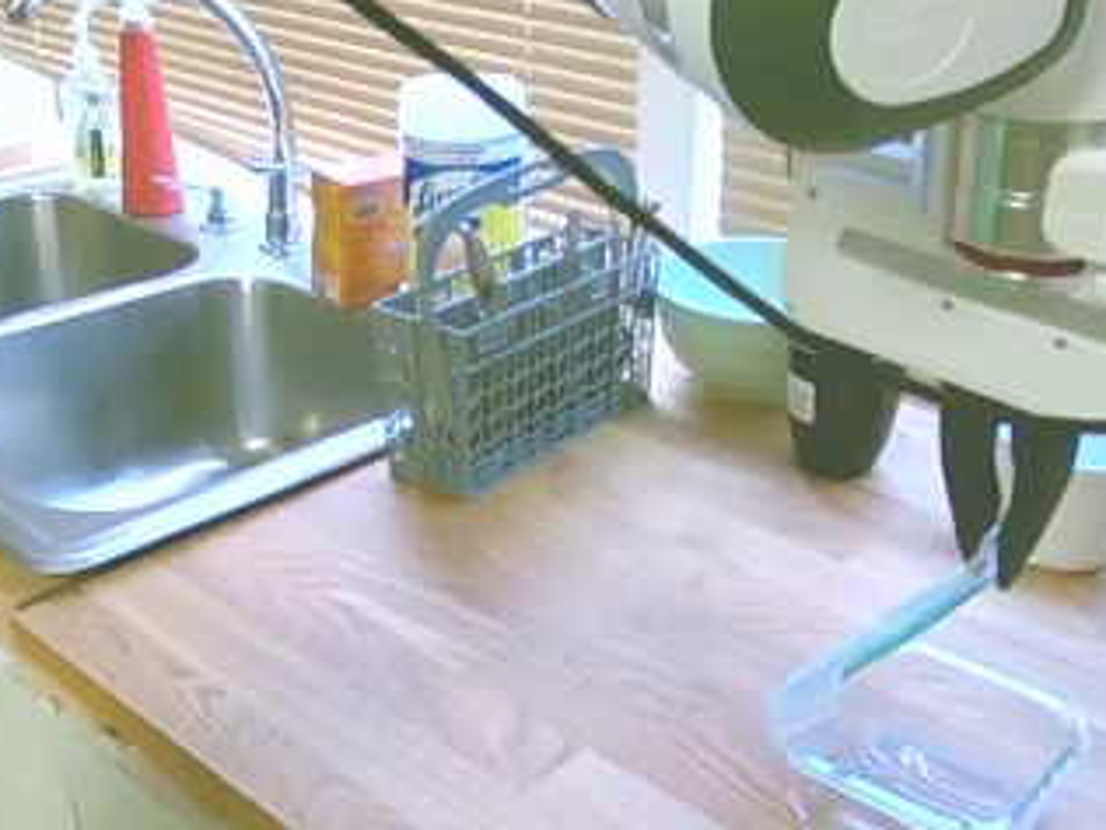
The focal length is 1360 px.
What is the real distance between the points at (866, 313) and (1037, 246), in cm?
10.1
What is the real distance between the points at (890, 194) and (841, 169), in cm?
2.2
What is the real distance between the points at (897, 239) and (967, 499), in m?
0.116
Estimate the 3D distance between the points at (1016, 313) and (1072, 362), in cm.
2.6
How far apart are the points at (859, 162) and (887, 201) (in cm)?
1.9
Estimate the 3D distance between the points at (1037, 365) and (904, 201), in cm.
7.6
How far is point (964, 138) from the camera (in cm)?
42.8
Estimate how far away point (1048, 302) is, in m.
0.473
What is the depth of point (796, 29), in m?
0.345
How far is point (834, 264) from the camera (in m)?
0.528
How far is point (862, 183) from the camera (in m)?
0.498
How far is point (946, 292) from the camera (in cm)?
49.8
